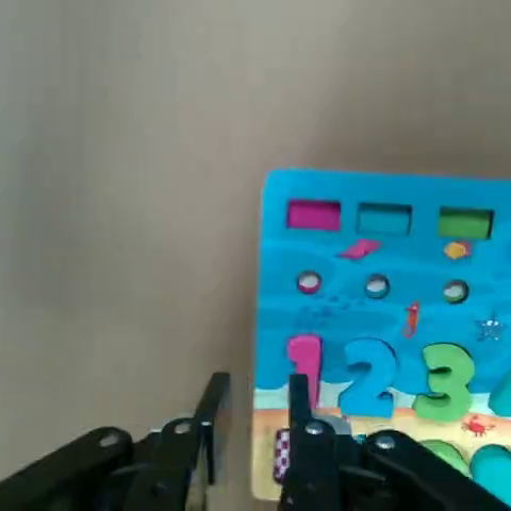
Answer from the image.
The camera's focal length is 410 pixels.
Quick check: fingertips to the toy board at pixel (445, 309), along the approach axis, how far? about 4.3 cm
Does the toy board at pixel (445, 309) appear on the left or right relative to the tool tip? right
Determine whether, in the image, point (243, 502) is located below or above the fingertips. below
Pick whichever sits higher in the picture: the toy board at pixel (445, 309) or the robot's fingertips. the toy board at pixel (445, 309)
